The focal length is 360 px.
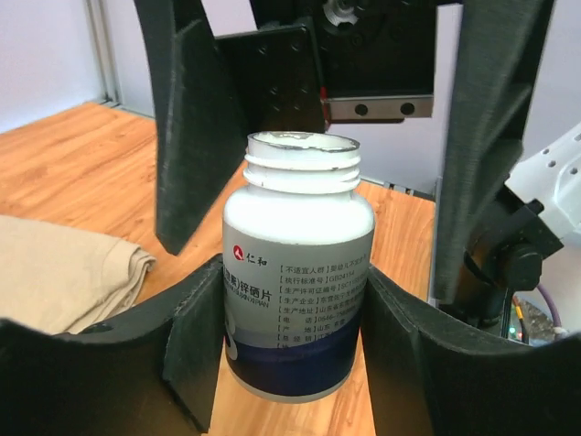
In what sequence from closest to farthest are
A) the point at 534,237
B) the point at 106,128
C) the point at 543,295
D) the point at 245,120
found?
the point at 245,120
the point at 534,237
the point at 543,295
the point at 106,128

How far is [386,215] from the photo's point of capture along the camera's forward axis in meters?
0.543

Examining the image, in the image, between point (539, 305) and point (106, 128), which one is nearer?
point (539, 305)

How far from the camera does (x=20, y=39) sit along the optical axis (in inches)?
24.23

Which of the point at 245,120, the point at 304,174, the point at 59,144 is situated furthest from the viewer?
the point at 59,144

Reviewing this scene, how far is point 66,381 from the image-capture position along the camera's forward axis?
4.8 centimetres

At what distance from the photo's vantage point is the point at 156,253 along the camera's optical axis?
0.423 m

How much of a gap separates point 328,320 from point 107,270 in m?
0.310

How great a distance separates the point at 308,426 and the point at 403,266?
239mm

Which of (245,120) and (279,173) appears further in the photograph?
(245,120)

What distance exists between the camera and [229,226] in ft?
0.359

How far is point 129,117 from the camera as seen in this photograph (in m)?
0.704

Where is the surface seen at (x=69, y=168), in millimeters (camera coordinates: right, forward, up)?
(-334, 541, 75)

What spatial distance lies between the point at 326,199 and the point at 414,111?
0.077 meters

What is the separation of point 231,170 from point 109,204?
387 mm

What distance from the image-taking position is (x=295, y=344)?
10.9 cm

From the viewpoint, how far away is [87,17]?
2.349 feet

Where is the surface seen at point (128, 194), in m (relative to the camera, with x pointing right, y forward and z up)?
(-0.228, 0.506, 0.033)

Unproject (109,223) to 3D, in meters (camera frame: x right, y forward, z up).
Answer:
(-0.230, 0.455, -0.006)

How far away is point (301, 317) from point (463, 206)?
2.15 inches

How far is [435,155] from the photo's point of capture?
643 millimetres

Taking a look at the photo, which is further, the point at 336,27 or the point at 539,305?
the point at 539,305
